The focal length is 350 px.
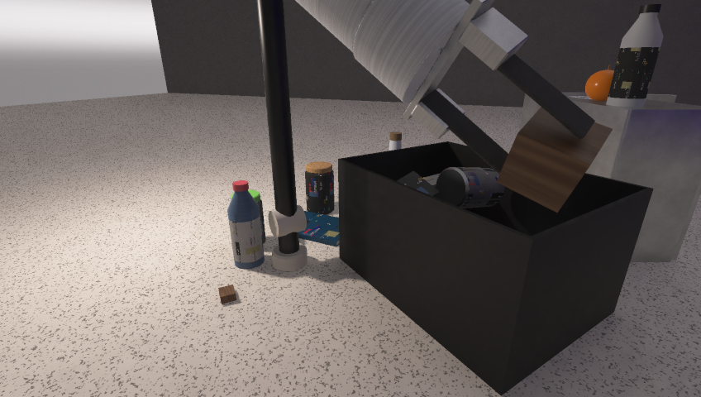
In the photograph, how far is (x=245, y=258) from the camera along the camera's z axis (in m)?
0.71

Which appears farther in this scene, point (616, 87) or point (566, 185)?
point (616, 87)

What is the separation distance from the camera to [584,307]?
511 mm

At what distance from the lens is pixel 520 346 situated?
431 millimetres

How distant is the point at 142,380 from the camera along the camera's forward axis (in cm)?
46.9

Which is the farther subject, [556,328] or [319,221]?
[319,221]

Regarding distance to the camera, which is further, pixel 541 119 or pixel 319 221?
pixel 319 221

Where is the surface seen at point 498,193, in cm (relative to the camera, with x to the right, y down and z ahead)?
(26.7, -0.8, 63.9)

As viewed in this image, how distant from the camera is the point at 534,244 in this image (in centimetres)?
37.1

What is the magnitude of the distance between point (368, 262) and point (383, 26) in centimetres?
49.0

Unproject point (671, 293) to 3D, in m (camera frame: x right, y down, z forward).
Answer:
(0.584, 0.172, 0.642)

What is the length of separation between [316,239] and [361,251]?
0.18 metres

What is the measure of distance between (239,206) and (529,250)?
508mm

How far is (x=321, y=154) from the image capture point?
64.52 inches

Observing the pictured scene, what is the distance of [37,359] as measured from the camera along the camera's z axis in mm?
502

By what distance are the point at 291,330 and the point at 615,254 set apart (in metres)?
0.50

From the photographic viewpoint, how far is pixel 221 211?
100.6 centimetres

